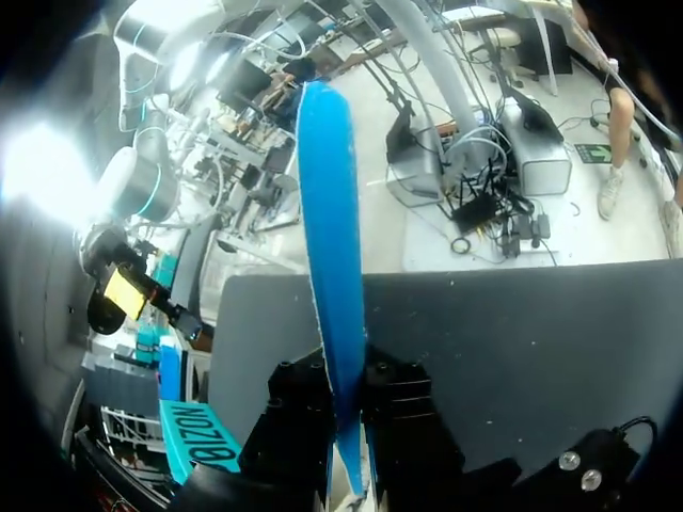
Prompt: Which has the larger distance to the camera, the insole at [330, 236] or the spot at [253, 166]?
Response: Measured from the camera, the farther of the insole at [330, 236] and the spot at [253, 166] is the spot at [253, 166].

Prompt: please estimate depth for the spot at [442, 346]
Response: The spot at [442, 346] sits 18.6 cm from the camera.

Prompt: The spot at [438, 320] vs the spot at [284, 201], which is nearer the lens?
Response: Depth-wise, of the spot at [438, 320] and the spot at [284, 201], the nearer is the spot at [438, 320].

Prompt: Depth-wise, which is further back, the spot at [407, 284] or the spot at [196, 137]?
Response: Of the spot at [407, 284] and the spot at [196, 137], the one sitting further away is the spot at [196, 137].

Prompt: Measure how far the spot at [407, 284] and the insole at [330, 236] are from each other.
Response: The spot at [407, 284] and the insole at [330, 236] are 18.8 cm apart.

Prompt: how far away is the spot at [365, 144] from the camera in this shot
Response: The spot at [365, 144] appears at a camera distance of 162.4 cm.

